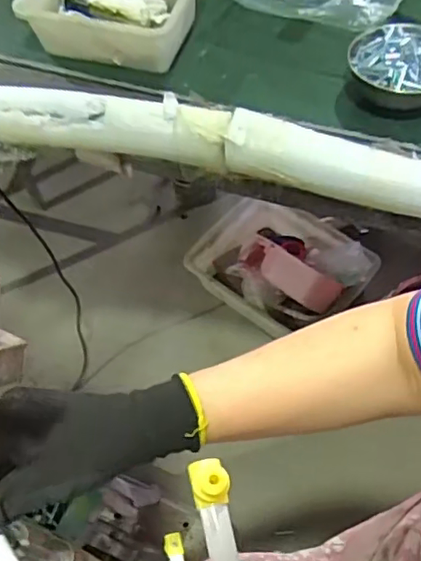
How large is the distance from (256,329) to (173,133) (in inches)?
37.31

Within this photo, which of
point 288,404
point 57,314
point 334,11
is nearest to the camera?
point 288,404

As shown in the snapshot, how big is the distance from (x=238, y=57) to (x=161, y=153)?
19.9 centimetres

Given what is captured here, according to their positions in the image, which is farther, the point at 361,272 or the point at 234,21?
the point at 361,272

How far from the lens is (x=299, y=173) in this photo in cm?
81.2

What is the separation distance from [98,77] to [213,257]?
0.913 metres

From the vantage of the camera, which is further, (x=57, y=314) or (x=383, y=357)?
(x=57, y=314)

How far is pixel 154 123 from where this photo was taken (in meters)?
0.865

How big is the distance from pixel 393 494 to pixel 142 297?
0.950m

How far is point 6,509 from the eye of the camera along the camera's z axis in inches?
12.72

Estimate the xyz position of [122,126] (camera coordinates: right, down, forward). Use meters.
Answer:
(-0.114, -0.196, 0.879)

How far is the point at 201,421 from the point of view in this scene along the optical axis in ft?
1.117

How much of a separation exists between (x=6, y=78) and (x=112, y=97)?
18.3 centimetres

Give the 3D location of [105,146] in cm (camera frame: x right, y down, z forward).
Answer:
(-14.4, -17.7, 91.4)

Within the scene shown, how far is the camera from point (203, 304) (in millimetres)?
1802

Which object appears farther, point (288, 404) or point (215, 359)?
point (215, 359)

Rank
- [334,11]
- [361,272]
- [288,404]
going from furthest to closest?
[361,272] → [334,11] → [288,404]

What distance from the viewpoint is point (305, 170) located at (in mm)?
808

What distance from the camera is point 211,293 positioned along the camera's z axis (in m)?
1.792

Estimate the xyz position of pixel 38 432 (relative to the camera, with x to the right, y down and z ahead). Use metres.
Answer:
(-0.098, 0.089, 0.329)

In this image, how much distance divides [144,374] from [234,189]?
855 millimetres

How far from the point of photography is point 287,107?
86.3 centimetres

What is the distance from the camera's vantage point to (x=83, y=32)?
945mm
